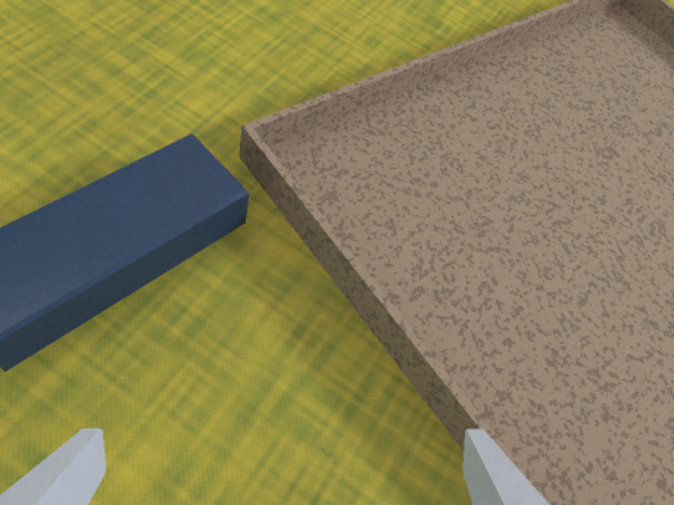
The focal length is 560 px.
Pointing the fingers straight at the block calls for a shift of 7.2 centimetres to the left and 2.5 centimetres up.
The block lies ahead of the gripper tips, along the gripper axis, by 8.1 centimetres.
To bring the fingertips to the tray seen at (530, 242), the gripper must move 10.4 centimetres to the right, 1.1 centimetres up and 15.0 centimetres forward.
